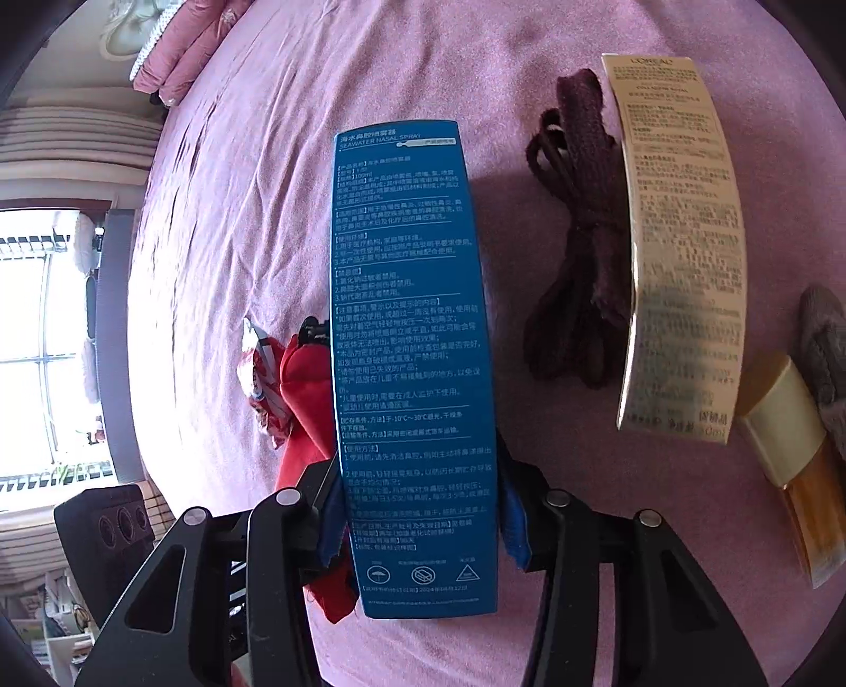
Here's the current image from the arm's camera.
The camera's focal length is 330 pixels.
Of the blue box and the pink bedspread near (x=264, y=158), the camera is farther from the pink bedspread.
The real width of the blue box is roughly 5 centimeters.
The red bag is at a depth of 14 centimeters.
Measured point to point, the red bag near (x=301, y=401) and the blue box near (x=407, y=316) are 7 centimeters apart.
